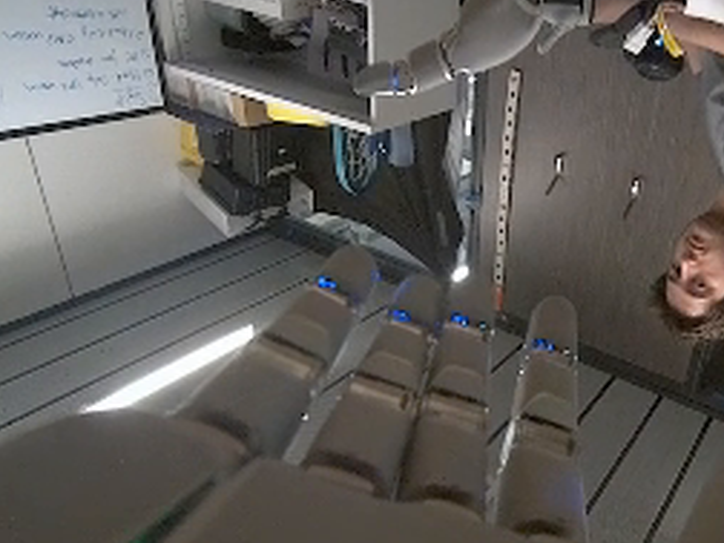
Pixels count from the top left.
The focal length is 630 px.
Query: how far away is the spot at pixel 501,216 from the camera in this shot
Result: The camera is 2.33 m from the spot at pixel 501,216.
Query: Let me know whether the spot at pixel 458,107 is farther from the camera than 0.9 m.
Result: yes
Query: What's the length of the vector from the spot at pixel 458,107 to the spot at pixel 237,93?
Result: Roughly 0.72 m in a straight line.
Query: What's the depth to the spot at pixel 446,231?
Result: 2.45 m from the camera.
